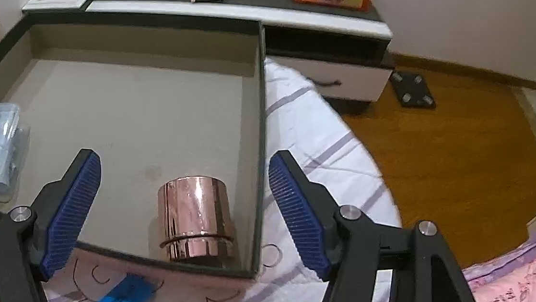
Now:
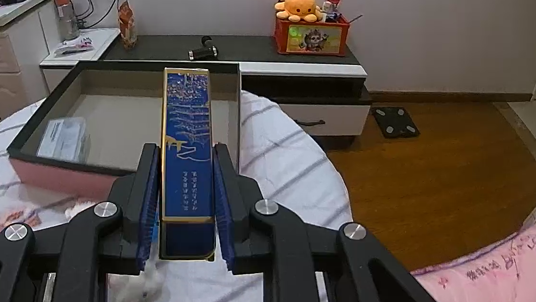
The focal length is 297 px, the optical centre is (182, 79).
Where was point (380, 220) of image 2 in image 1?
hidden
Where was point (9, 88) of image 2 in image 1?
out of view
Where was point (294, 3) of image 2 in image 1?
out of view
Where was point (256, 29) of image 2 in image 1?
out of view
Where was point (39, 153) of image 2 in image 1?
out of view
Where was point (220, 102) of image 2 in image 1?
[230, 78]
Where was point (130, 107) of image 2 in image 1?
[93, 81]
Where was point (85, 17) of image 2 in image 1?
out of view
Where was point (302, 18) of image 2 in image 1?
out of view
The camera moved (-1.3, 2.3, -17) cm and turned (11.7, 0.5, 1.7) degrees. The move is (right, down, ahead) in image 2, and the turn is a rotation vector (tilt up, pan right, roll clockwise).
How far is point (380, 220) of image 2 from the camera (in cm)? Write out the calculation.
Same point in image 1: hidden, so can't triangulate
Estimated depth ≈ 87.8 cm
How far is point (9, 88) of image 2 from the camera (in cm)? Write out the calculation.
Same point in image 1: out of view, so can't triangulate
Estimated depth ≈ 119.5 cm
